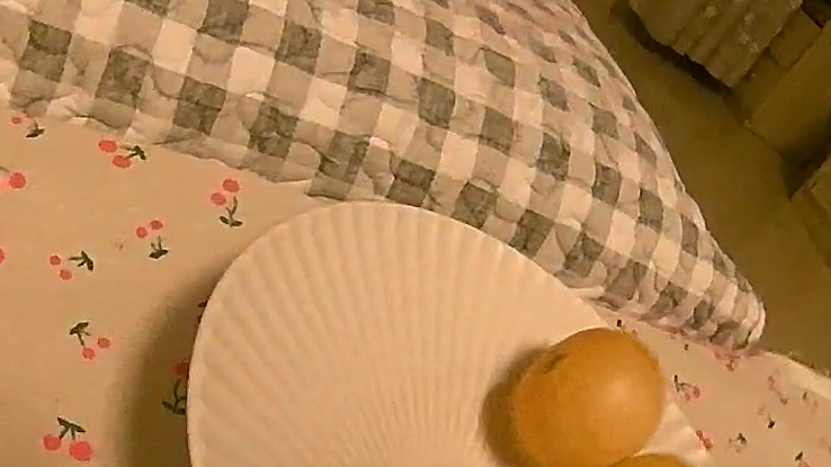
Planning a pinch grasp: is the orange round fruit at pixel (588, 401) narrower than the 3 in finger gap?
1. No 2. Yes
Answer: 2
